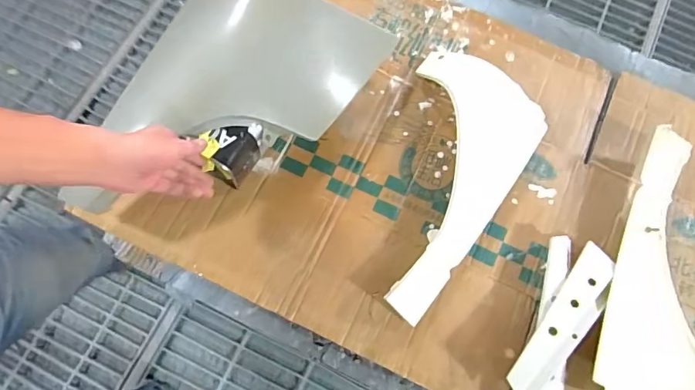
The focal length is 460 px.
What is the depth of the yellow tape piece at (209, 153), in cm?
58.7
